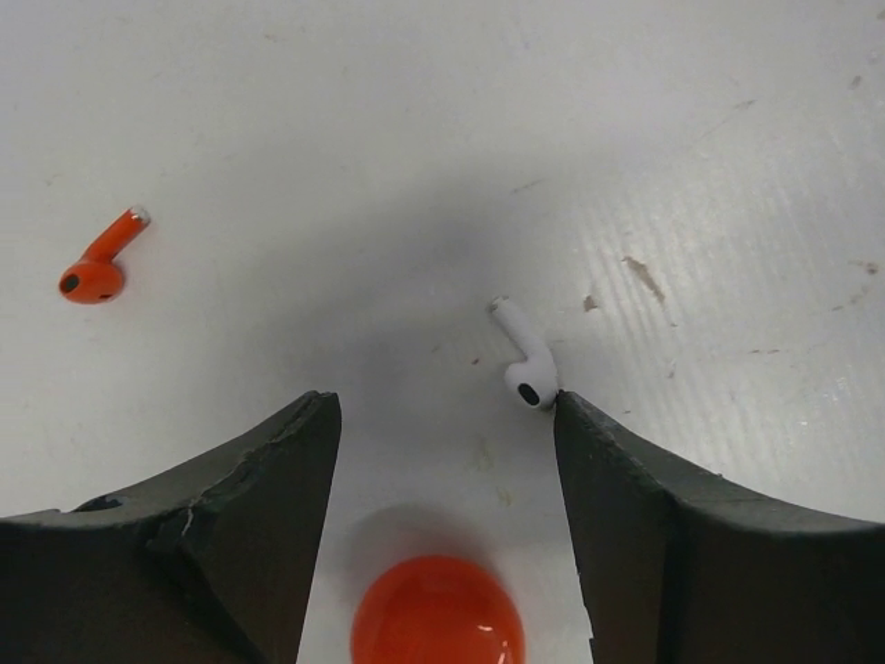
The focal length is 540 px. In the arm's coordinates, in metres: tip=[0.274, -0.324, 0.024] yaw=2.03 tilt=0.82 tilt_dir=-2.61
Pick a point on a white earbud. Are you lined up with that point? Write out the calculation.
White earbud: pixel (533, 379)
Where the gripper would land if it went straight down: (445, 399)
Error right in the image ≈ 0.024 m
Error up in the image ≈ 0.006 m
Image right, in the arm's axes = (cos(yaw), sin(yaw)) = (cos(2.03), sin(2.03)) = (-0.443, 0.896)
Image up, in the arm's axes = (-sin(yaw), cos(yaw)) = (-0.896, -0.443)
Move = error right * image right + error up * image up = 0.024 * (-0.443, 0.896) + 0.006 * (-0.896, -0.443) = (-0.016, 0.019) m
Target = tip + move = (0.274, -0.324) + (-0.016, 0.019) = (0.258, -0.305) m
Distance to move = sqrt((-0.016)^2 + 0.019^2) = 0.025 m
Lined up (within 0.02 m)? 0.025 >= 0.02, so no
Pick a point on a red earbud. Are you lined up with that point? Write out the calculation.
Red earbud: pixel (93, 280)
Where the gripper would land if it went straight down: (445, 399)
Error right in the image ≈ -0.101 m
Error up in the image ≈ 0.033 m
Image right, in the arm's axes = (cos(yaw), sin(yaw)) = (cos(2.03), sin(2.03)) = (-0.443, 0.896)
Image up, in the arm's axes = (-sin(yaw), cos(yaw)) = (-0.896, -0.443)
Move = error right * image right + error up * image up = -0.101 * (-0.443, 0.896) + 0.033 * (-0.896, -0.443) = (0.015, -0.105) m
Target = tip + move = (0.274, -0.324) + (0.015, -0.105) = (0.289, -0.429) m
Distance to move = sqrt(0.015^2 + (-0.105)^2) = 0.106 m
Lined up (within 0.02 m)? 0.106 >= 0.02, so no
